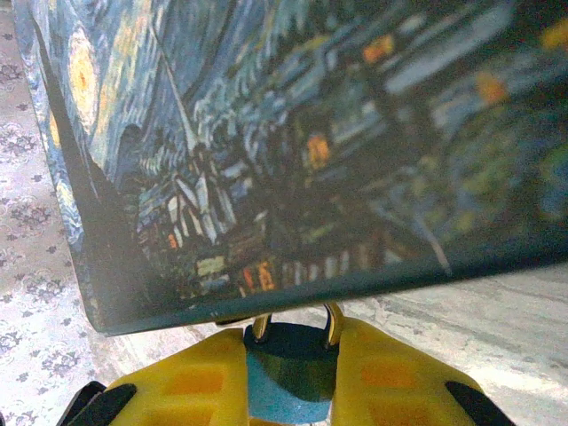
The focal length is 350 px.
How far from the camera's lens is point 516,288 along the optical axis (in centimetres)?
8.9

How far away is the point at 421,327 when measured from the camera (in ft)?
0.362

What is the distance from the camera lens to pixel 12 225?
51.7 centimetres

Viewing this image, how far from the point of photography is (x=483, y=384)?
62 millimetres

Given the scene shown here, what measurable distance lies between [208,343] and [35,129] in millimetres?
634

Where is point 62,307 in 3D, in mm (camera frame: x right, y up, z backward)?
(-352, -149, -542)

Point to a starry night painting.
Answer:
(311, 133)

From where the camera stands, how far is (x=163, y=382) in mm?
70

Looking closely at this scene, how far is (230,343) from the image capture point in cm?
8.1

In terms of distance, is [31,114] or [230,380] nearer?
[230,380]

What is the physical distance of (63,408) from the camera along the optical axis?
524 mm

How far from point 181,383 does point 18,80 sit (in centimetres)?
67.4

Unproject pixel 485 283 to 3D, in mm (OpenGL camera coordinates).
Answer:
(55, -19, -94)

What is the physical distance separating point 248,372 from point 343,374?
0.026 m

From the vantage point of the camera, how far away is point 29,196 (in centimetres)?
53.6

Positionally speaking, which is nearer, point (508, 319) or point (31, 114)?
point (508, 319)

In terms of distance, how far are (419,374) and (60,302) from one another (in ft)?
2.023

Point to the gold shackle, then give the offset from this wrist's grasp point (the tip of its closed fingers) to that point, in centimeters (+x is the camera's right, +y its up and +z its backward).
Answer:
(333, 324), offset (1.1, 0.8, 0.9)

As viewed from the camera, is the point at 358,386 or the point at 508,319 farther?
the point at 508,319
